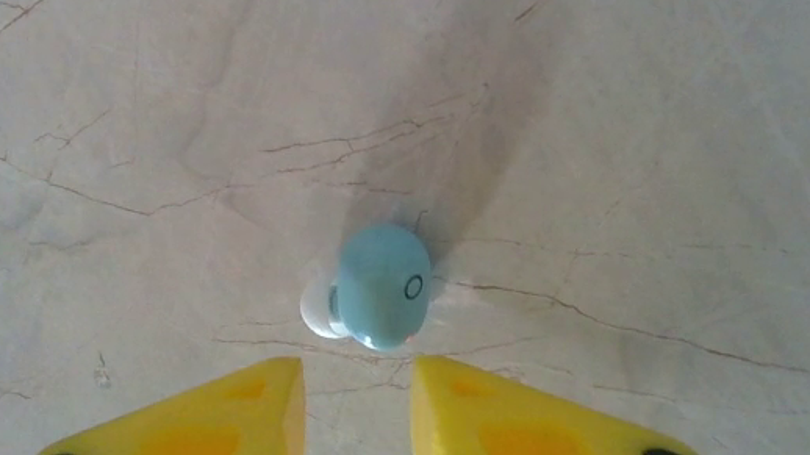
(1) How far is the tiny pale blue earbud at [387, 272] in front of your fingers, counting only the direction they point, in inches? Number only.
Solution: 0.6
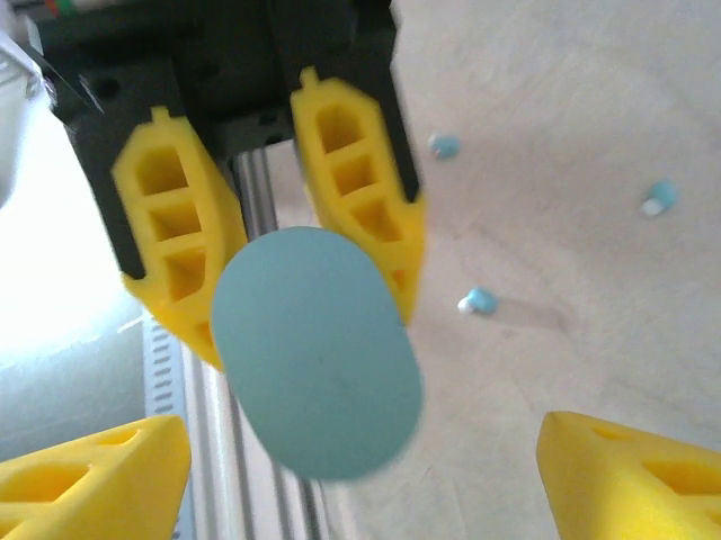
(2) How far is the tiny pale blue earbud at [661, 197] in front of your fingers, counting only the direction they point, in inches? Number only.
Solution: 9.6
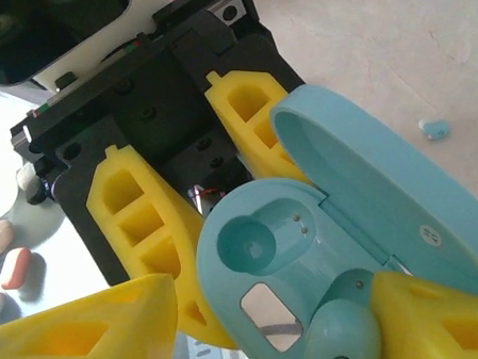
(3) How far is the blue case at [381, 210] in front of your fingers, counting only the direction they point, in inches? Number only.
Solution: 0.4
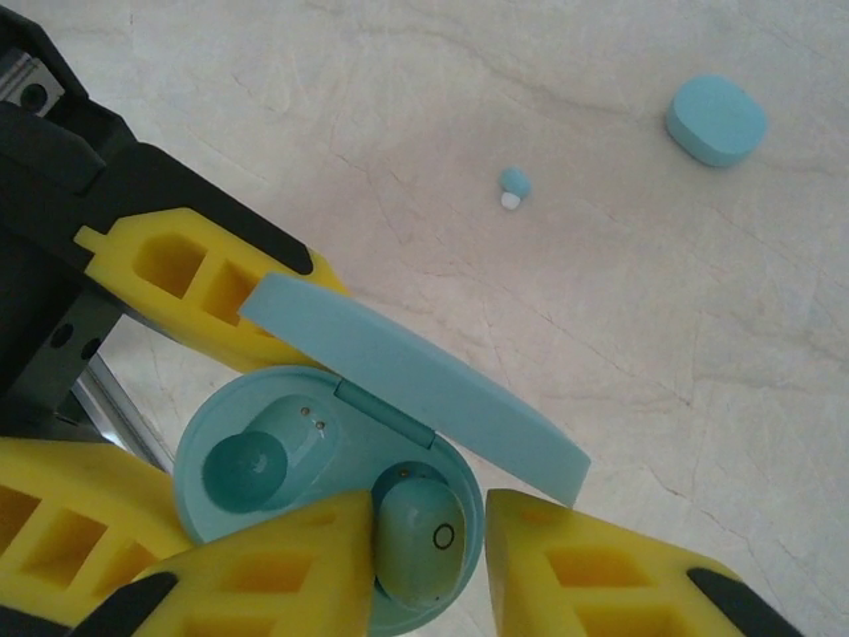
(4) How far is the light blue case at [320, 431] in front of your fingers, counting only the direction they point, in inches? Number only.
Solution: 0.4
